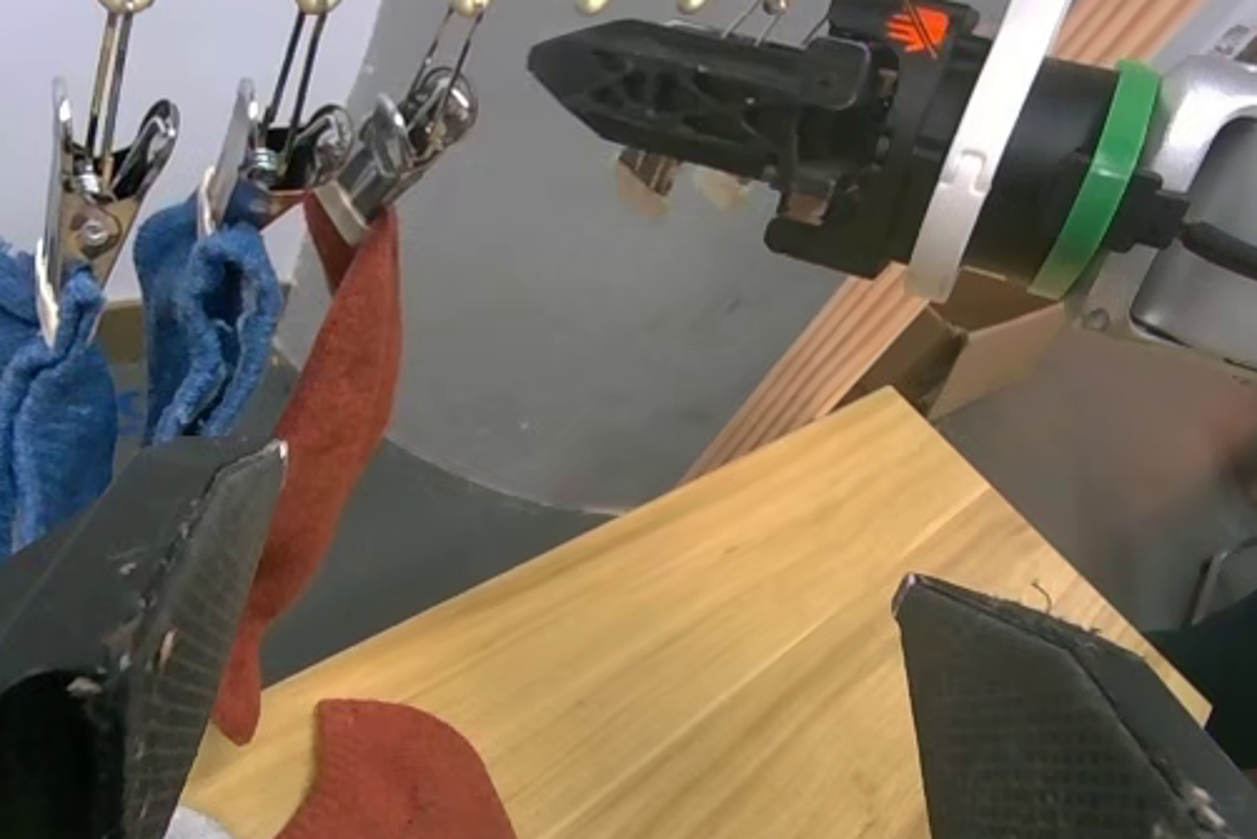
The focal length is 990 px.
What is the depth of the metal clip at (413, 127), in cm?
20.3
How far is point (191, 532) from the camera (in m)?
0.076
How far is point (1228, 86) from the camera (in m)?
0.203
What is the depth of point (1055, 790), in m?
0.078
